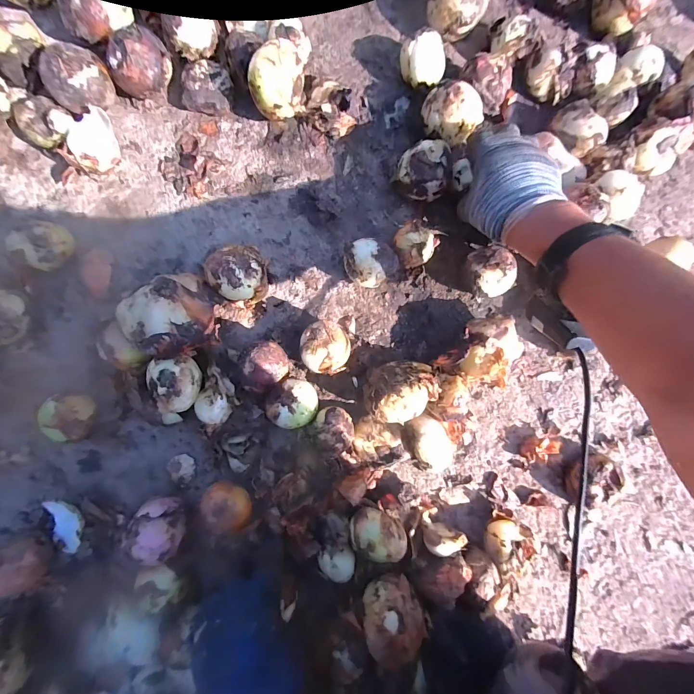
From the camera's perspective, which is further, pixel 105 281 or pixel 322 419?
pixel 105 281

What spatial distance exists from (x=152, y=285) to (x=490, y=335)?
0.379 metres

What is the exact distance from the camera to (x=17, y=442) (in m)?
0.401

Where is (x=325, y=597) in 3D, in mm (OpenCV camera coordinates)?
(-26, 294, 397)

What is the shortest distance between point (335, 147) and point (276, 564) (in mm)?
520

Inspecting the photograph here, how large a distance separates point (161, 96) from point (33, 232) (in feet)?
0.779

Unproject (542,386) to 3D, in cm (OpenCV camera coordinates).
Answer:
(25.8, 5.2, 44.6)

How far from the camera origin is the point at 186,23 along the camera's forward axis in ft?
1.322

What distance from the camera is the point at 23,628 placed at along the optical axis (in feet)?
1.173

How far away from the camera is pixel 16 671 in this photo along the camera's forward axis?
34.6 centimetres

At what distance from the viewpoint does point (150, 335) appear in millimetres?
345

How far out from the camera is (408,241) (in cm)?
40.5

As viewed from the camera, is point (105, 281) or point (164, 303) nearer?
point (164, 303)

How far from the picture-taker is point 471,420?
43.8 cm

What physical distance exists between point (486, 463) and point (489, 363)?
0.137m

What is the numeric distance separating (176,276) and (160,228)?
0.102m

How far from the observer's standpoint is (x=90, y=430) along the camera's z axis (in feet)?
1.312

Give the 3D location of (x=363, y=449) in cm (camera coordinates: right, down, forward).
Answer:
(1.9, 12.2, 40.4)

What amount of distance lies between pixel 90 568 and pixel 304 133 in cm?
60.2

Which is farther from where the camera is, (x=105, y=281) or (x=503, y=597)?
(x=105, y=281)

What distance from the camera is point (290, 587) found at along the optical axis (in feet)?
1.191
